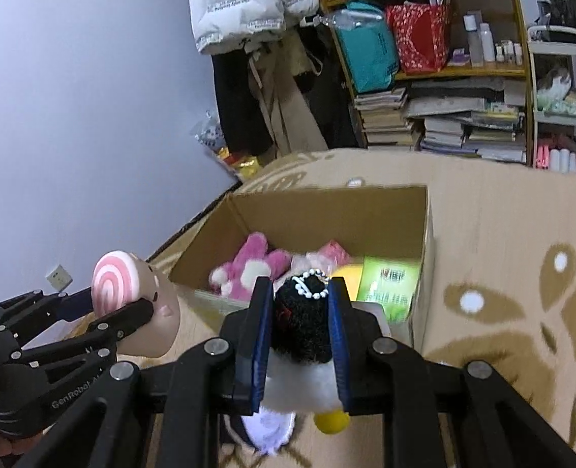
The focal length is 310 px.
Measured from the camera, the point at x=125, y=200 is 116.5 cm away.
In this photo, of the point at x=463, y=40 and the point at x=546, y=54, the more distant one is the point at x=463, y=40.
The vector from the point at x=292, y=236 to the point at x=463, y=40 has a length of 104.2 cm.
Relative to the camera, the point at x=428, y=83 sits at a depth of 96.3 cm.
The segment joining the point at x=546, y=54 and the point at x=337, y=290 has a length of 106.6 cm.
